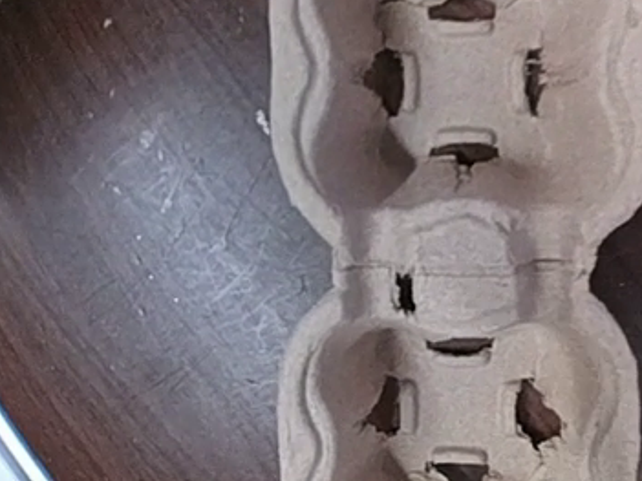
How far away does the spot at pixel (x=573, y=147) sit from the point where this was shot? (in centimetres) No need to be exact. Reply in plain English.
The camera sees the spot at pixel (x=573, y=147) at a depth of 17 cm.
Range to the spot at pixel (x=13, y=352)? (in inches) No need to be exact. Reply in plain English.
The spot at pixel (x=13, y=352) has a depth from the camera of 10 in.
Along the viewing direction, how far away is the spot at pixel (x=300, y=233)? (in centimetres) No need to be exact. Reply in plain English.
The distance from the camera to the spot at pixel (x=300, y=233) is 21 cm.
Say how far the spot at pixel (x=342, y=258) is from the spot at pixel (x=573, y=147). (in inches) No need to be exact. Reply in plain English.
The segment joining the spot at pixel (x=342, y=258) and the spot at pixel (x=573, y=147) has a length of 3 in.
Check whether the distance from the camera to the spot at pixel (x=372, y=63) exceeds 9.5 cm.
yes
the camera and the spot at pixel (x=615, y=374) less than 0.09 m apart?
no
